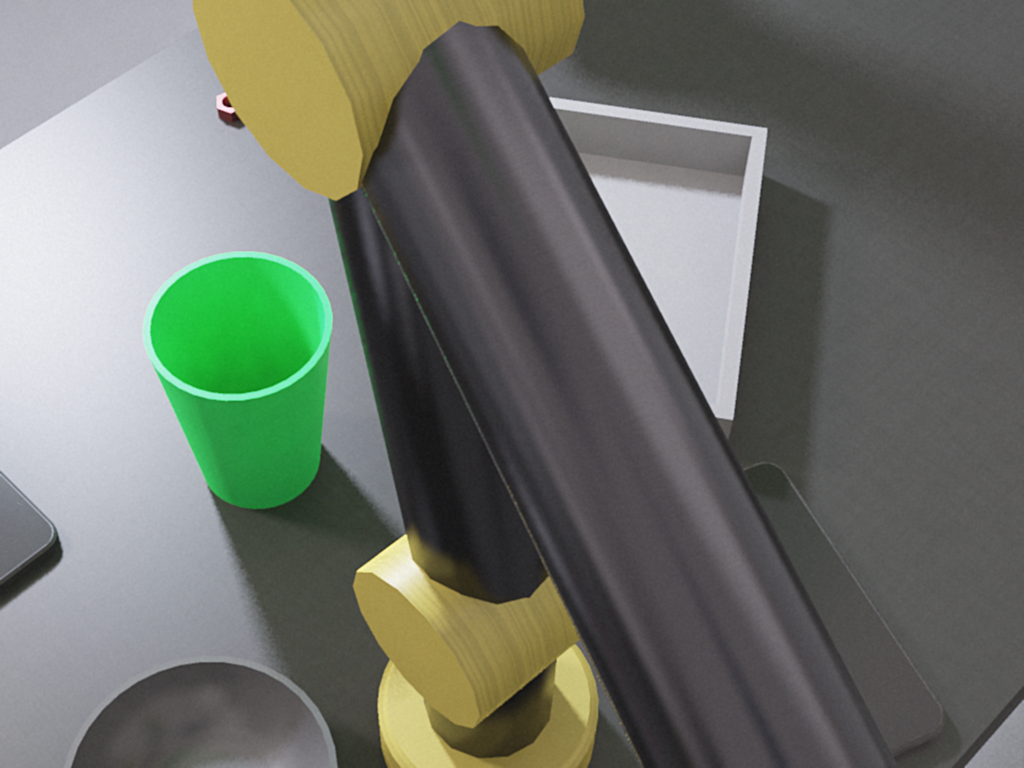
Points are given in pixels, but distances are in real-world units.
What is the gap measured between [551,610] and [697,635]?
238 mm

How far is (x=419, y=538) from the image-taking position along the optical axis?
2.007 ft

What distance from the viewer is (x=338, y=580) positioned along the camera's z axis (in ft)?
2.69

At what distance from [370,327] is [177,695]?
11.62 inches

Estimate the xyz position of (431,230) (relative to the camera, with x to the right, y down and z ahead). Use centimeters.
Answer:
(-2.1, -3.9, 43.6)

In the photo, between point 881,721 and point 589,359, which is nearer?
point 589,359

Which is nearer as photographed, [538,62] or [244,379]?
[538,62]

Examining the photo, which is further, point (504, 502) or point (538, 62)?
point (504, 502)

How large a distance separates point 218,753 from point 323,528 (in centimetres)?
12.6

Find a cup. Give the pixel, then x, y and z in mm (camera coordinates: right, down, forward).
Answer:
(245, 350), at (-131, -16, 837)

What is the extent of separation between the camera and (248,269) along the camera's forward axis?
797 millimetres

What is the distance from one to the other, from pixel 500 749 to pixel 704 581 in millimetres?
340

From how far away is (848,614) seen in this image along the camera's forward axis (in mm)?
806

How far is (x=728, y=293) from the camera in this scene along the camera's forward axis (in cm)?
92.5

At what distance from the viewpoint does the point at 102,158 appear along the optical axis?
0.97 metres

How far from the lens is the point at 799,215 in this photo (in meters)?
0.96

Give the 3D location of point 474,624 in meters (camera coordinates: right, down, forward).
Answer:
(-0.014, 0.088, 0.622)

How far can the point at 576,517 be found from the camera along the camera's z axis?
1.366ft
